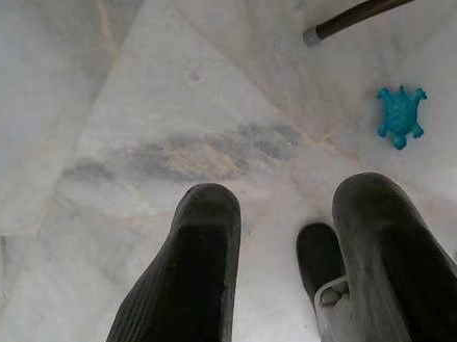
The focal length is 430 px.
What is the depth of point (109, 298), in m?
0.648
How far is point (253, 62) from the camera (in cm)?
62.6
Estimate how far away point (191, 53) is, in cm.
63.3
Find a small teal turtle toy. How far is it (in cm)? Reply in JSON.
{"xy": [401, 105], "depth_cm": 60.0}
